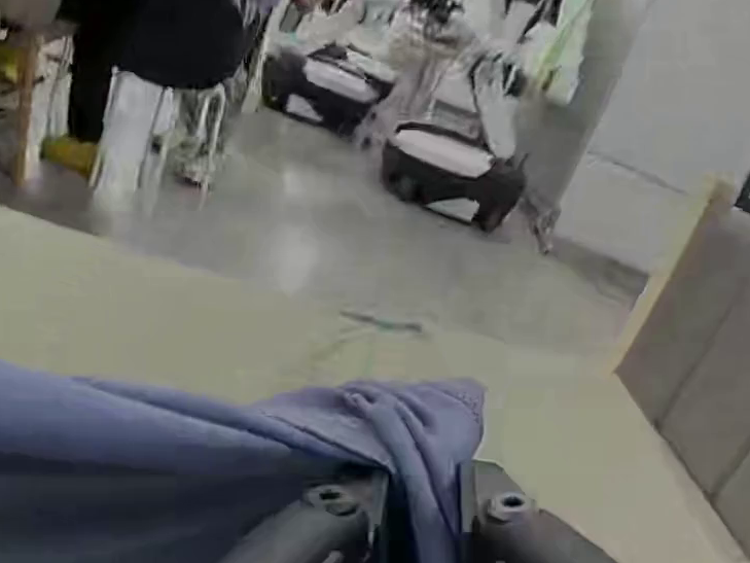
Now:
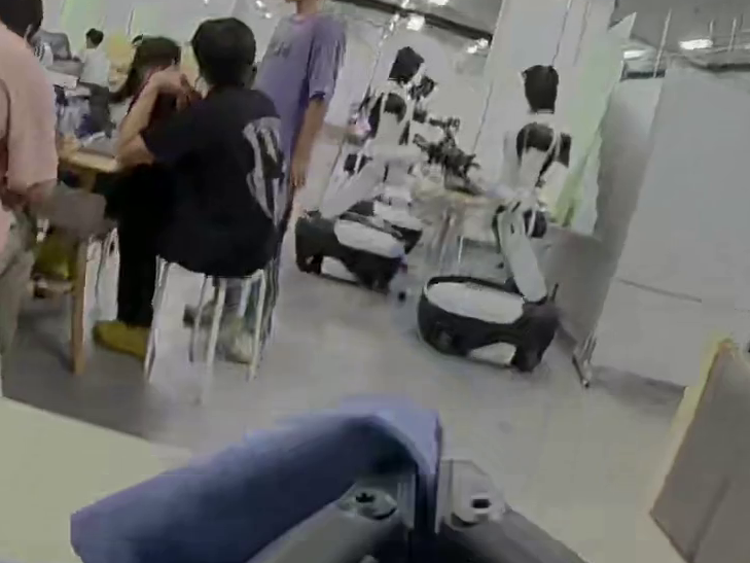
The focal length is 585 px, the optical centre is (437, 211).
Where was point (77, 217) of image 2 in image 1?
[30, 11]
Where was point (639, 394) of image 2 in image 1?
[598, 273]
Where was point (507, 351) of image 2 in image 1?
[469, 207]
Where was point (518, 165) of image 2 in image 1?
[504, 16]
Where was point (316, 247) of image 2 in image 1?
[282, 86]
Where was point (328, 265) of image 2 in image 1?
[294, 103]
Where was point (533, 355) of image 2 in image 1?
[495, 216]
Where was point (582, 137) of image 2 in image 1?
[573, 2]
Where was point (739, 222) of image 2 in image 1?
[721, 115]
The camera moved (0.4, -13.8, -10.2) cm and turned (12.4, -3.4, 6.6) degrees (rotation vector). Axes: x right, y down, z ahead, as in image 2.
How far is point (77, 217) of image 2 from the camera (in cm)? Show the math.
In image 1: (30, 11)
Lens distortion: too large to triangulate
Depth by eye: about 153.7 cm
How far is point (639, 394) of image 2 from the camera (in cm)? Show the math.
In image 1: (598, 273)
Lens distortion: too large to triangulate
Depth by eye: about 295.9 cm
